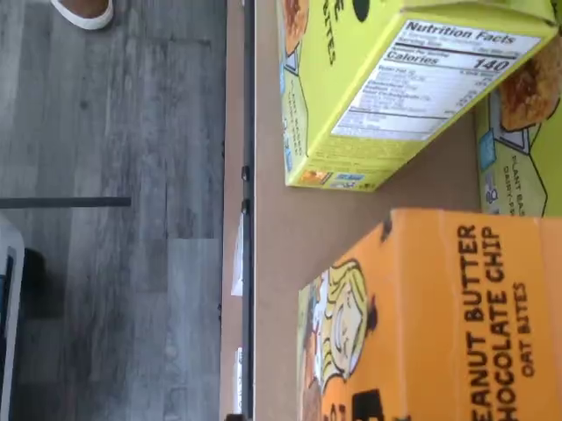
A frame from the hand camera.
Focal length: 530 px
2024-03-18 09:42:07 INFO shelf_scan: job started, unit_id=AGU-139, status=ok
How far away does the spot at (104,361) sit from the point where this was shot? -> 912 millimeters
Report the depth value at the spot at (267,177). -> 282 millimeters
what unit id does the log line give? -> AGU-139
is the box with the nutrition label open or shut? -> it looks shut.
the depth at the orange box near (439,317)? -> 120 millimeters
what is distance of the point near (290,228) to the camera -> 276 millimeters
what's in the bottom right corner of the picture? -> an orange box of oat bites
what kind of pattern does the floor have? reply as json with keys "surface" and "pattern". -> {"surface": "floor", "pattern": "grey wood-look planks"}
